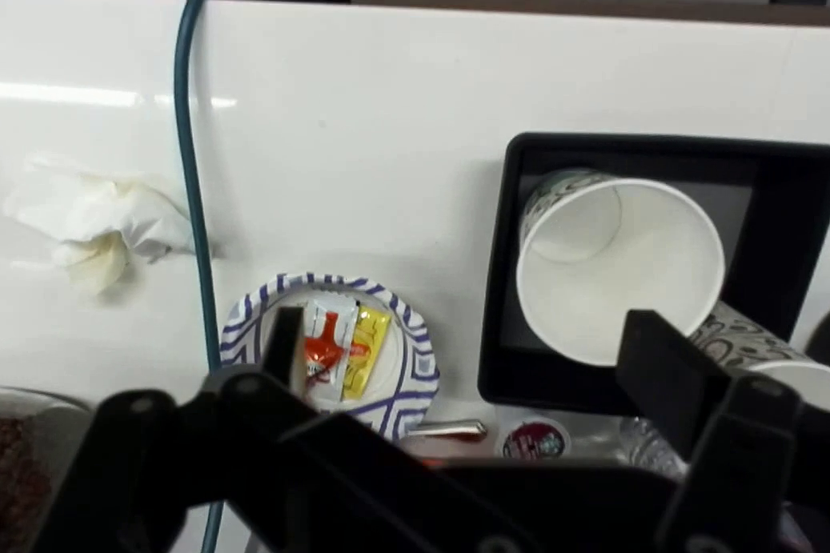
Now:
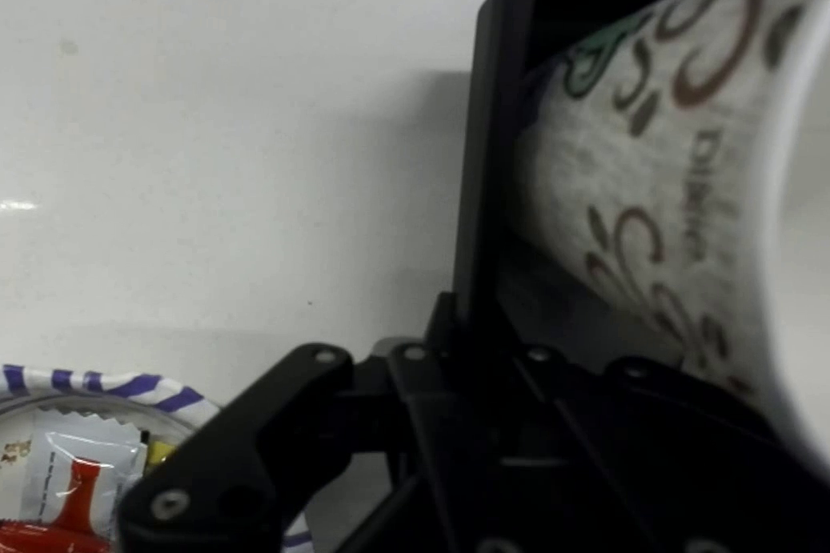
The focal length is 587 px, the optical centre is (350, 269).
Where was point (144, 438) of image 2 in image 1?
[357, 304]
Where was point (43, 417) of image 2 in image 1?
[313, 292]
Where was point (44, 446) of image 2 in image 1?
[313, 305]
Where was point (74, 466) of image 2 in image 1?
[326, 314]
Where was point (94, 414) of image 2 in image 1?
[335, 292]
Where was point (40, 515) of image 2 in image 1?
[312, 334]
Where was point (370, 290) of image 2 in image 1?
[469, 236]
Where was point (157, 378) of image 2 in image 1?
[366, 279]
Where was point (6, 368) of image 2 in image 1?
[307, 273]
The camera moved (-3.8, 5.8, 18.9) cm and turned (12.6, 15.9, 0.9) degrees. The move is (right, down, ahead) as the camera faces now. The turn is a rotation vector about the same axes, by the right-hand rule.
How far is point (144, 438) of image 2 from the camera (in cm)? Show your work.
Match in image 1: (357, 304)
Lens distortion: small
Corrected for the turn = (357, 304) rotated by (-12.6, -15.9, -0.9) degrees = (188, 443)
Parallax in x = 188 - 144 = 44 px
Pixels from centre = 188 - 350 = -162 px
Depth = (focal length * move right - pixels from centre * move ahead) / parallax = (587 * (-3.8) - (-162) * 18.9) / 44 = (-2230.6 - (-3061.8)) / 44 = 831.2 / 44 = 18.9 cm
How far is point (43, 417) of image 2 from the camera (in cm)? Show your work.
Match in image 1: (313, 292)
Lens distortion: small
Corrected for the turn = (313, 292) rotated by (-12.6, -15.9, -0.9) degrees = (138, 433)
Parallax in x = 138 - 43 = 95 px
Pixels from centre = 138 - 350 = -212 px
Depth = (focal length * move right - pixels from centre * move ahead) / parallax = (587 * (-3.8) - (-212) * 18.9) / 95 = (-2230.6 - (-4006.8)) / 95 = 1776.2 / 95 = 18.7 cm
